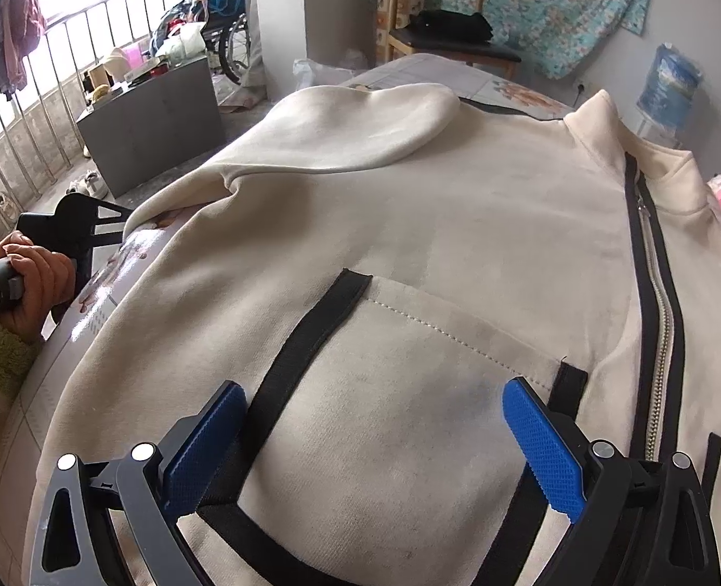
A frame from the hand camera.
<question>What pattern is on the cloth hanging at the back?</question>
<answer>It has a floral pattern on a light blue-green background.</answer>
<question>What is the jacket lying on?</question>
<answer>It is spread out on a table with a light, flower-patterned covering.</answer>
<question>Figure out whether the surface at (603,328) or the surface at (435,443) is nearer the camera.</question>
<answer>The surface at (435,443).</answer>
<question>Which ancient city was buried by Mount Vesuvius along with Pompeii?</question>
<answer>Herculaneum</answer>
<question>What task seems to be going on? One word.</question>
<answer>Folding</answer>
